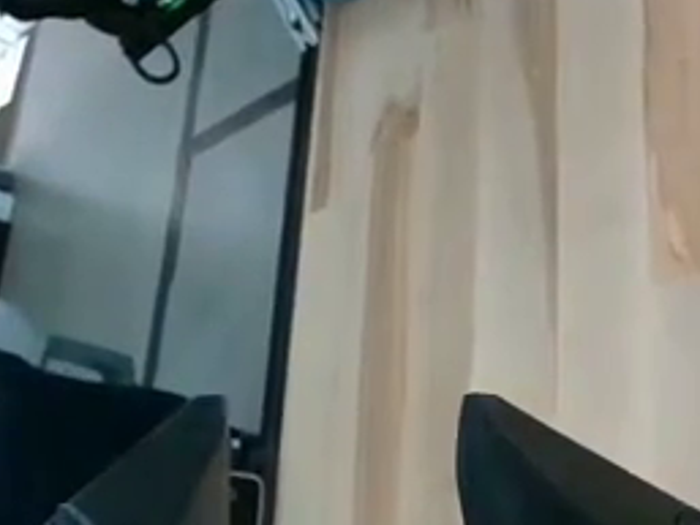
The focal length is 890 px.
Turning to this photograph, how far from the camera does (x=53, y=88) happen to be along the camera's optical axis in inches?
156.98

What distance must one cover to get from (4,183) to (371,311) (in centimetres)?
380.5

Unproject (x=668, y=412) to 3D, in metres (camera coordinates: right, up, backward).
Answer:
(0.119, -0.056, -0.341)

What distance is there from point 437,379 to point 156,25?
510 millimetres

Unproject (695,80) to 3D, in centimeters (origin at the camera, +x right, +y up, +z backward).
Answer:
(14.0, 7.4, -37.6)

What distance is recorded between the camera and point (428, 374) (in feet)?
1.44

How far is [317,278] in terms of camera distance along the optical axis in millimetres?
530

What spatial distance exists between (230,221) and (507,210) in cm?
204.7

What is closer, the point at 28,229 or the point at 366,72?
the point at 366,72

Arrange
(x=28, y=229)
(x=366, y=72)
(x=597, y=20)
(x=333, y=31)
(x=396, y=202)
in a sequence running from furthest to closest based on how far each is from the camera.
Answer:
(x=28, y=229)
(x=333, y=31)
(x=366, y=72)
(x=396, y=202)
(x=597, y=20)

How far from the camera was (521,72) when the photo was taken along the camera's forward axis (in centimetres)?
45.3

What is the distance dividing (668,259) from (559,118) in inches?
3.83

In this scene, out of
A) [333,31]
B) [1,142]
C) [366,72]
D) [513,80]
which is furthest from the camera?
[1,142]

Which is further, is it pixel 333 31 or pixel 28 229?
pixel 28 229

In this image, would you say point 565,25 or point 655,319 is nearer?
point 655,319

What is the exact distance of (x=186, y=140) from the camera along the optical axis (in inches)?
110.10

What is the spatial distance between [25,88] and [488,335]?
14.087 feet

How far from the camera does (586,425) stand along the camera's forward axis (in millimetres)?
364

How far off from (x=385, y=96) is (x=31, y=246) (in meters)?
3.35

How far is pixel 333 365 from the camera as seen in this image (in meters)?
0.49

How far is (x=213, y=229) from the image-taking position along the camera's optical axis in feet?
8.21

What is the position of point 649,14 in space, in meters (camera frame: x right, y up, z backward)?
(0.131, 0.109, -0.405)

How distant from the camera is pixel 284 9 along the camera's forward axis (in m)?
0.61
